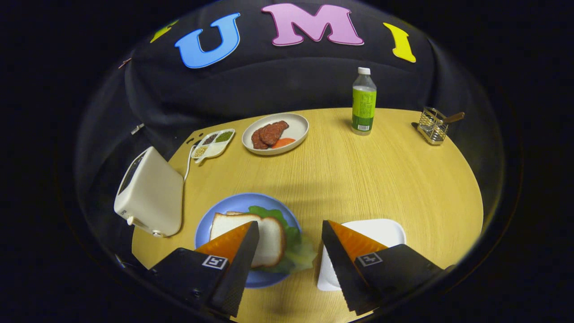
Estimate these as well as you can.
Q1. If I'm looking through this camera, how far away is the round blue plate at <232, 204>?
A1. 26.1 cm

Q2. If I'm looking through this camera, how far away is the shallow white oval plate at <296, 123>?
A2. 45.3 cm

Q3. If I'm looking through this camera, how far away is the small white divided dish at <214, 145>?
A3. 45.6 cm

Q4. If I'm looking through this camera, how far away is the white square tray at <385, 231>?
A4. 18.1 cm

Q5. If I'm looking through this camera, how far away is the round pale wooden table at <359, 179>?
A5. 27.5 cm

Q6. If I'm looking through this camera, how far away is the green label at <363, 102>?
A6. 29.1 cm

